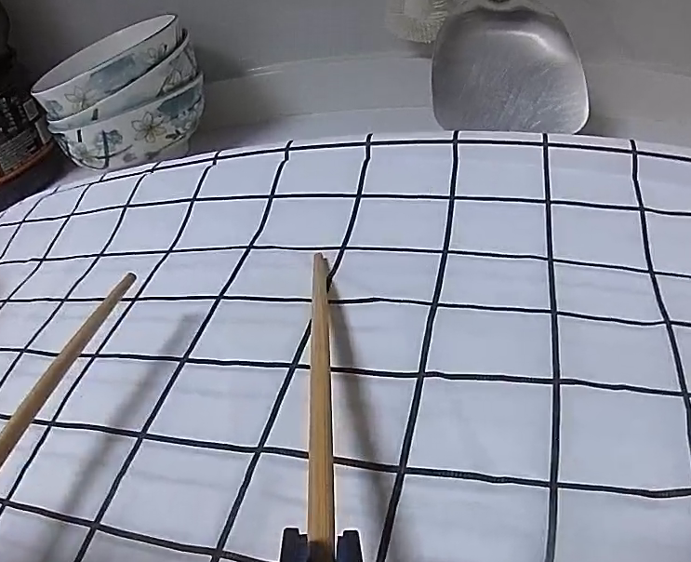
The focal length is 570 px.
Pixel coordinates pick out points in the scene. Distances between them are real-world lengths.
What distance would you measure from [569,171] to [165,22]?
29.8cm

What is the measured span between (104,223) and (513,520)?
28.4 cm

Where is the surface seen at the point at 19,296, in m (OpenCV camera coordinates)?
(-0.184, 0.000, 0.291)

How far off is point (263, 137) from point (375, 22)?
0.121 metres

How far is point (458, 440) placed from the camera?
172mm

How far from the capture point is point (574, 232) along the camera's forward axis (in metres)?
0.253

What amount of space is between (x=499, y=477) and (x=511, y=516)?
0.045 ft

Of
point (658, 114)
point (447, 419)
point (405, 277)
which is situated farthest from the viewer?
point (658, 114)

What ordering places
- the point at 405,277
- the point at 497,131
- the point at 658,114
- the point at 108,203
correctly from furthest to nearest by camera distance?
the point at 658,114 → the point at 108,203 → the point at 497,131 → the point at 405,277

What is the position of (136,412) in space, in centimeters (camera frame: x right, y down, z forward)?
(-7.9, 4.7, 20.2)

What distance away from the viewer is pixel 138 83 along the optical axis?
34.0cm

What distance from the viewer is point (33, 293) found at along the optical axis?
0.953ft

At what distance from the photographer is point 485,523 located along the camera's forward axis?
5.81 inches

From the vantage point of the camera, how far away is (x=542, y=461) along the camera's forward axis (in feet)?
0.526

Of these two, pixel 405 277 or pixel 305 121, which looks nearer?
pixel 405 277

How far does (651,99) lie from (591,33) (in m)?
0.065

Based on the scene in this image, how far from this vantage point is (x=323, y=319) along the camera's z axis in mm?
212

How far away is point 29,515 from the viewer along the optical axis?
0.169 meters

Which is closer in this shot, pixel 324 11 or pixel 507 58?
pixel 507 58

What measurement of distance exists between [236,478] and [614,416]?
124 millimetres

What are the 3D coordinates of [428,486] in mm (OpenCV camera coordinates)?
(25, 60, 160)

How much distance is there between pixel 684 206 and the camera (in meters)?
0.250

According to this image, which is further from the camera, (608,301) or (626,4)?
(626,4)
